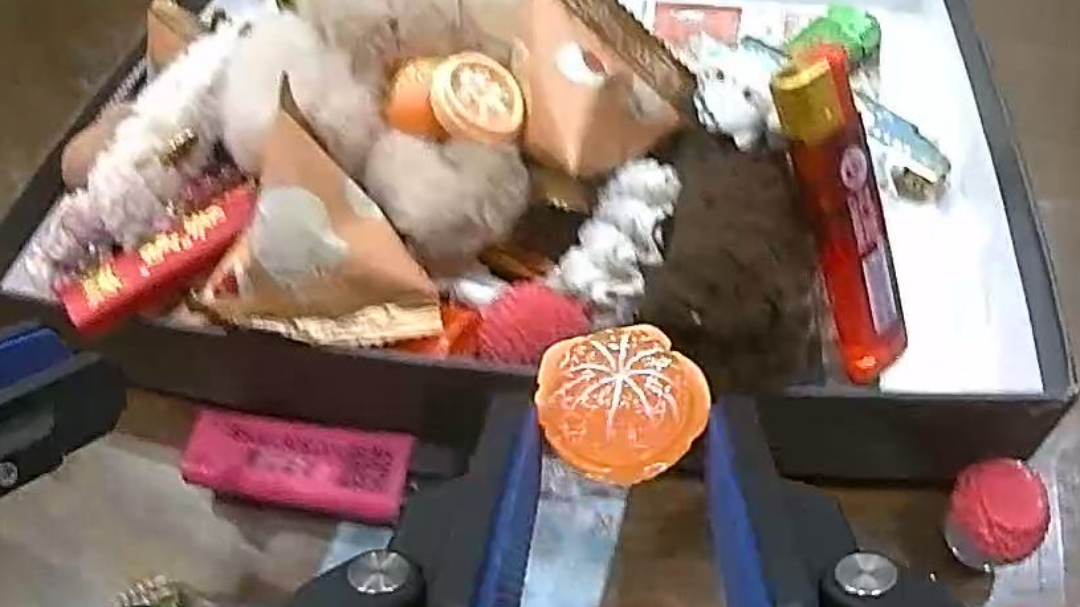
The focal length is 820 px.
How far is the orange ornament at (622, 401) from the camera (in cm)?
12.5
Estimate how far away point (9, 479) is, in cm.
11.1
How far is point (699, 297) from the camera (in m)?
0.148
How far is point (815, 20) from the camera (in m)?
0.290
